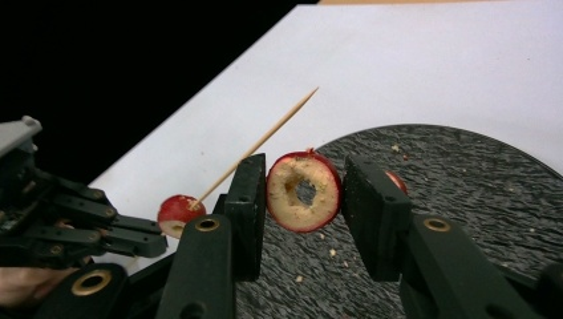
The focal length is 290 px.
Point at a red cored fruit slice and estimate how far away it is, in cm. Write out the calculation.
Position in the image: (302, 169)
Edges: (304, 152), (304, 231)
Size in the image = 231 - 152 = 79 px
Actual size ≈ 2.3 cm
Depth = focal length · actual size / size in the image = 290 · 2.3 / 79 = 8.4 cm
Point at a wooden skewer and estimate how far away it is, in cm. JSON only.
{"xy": [299, 104], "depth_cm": 34.3}
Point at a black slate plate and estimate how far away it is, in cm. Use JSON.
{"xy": [477, 182], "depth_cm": 17.8}
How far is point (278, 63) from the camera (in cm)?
43.6
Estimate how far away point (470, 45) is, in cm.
27.6
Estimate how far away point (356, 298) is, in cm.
17.3
